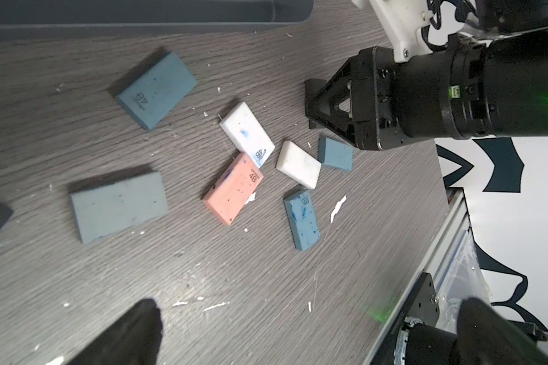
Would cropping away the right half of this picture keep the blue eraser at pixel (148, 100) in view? yes
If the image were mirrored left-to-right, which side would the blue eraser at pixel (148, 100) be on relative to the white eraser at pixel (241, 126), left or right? right
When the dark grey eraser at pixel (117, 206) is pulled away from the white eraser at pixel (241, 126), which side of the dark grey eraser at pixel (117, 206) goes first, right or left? left
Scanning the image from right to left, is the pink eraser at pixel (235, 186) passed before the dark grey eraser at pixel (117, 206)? yes
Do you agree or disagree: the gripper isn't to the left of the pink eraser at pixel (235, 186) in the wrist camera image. agree
